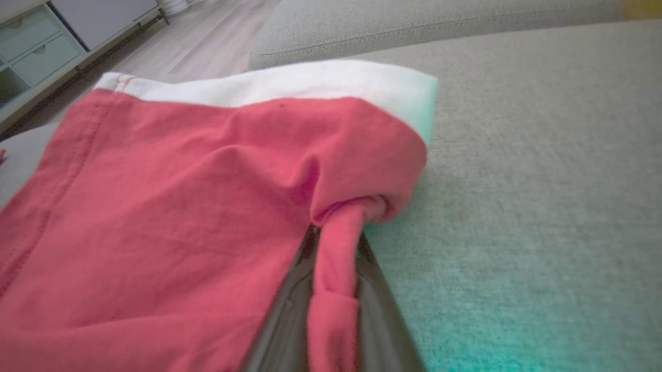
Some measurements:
how much deeper in the frame is pixel column 106, row 24 than pixel column 272, row 115
I need it in cm. 163.1cm
How far away from the viewer does pixel column 540, row 236 sit? I need it in cm. 8.8cm
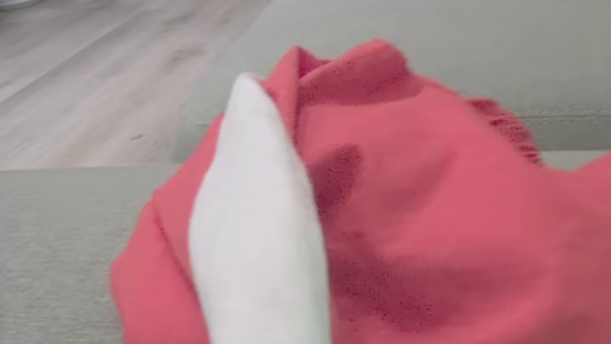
How far away from the viewer does pixel column 463, row 275 sit? I need it in cm. 14.5cm
